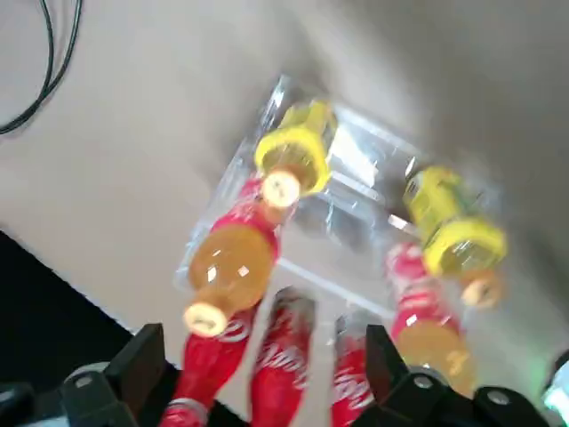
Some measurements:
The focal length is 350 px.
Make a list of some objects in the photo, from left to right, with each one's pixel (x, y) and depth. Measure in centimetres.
red soda bottle: [208, 362]; 28.3 cm
pink bottle orange liquid: [229, 272]; 25.6 cm
red soda bottle: [278, 382]; 28.9 cm
yellow bottle: [292, 158]; 27.5 cm
clear plastic tray: [336, 241]; 53.1 cm
red soda bottle: [352, 393]; 30.4 cm
red soda bottle: [425, 332]; 30.0 cm
yellow bottle: [456, 239]; 30.5 cm

